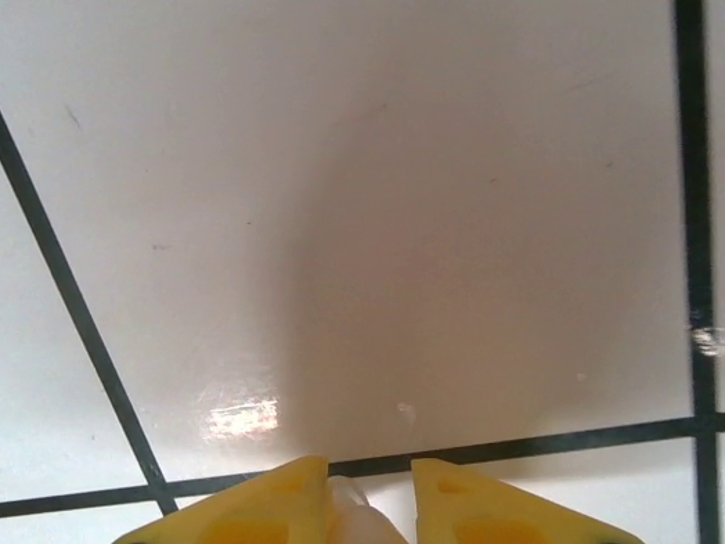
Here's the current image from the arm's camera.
The depth of point (569, 67) is 73 millimeters.
In this image, the depth of point (134, 157) is roughly 84 millimeters.
From the camera's viewpoint, the closer of point (217, 356) and point (419, 10) is point (419, 10).
The range from the camera to point (144, 208) is 87 millimeters.
